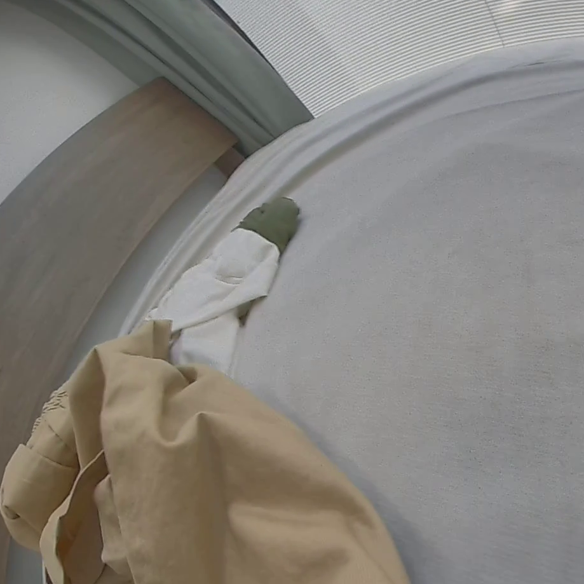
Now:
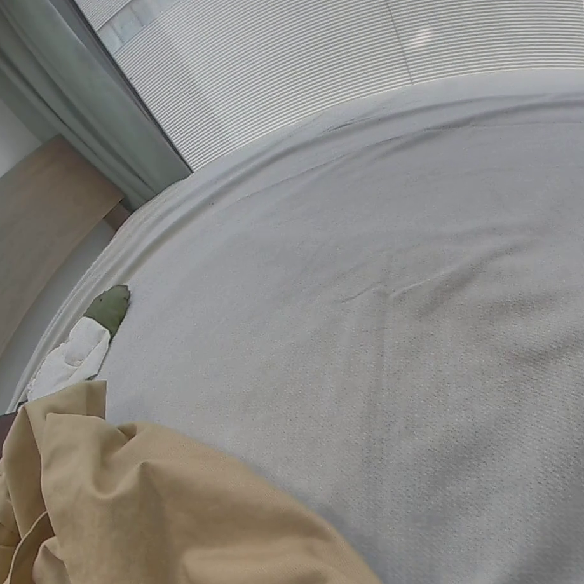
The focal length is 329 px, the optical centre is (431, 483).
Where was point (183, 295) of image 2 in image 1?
[417, 203]
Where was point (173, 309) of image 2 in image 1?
[405, 217]
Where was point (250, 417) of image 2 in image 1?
out of view
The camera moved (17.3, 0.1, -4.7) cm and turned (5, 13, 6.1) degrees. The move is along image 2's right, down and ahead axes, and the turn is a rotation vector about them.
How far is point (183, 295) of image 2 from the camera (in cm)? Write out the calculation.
Same point in image 1: (417, 203)
Lens distortion: too large to triangulate
Depth by eye ≈ 26.0 cm
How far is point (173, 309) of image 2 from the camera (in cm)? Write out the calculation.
Same point in image 1: (405, 217)
Lens distortion: too large to triangulate
Depth by eye ≈ 25.5 cm
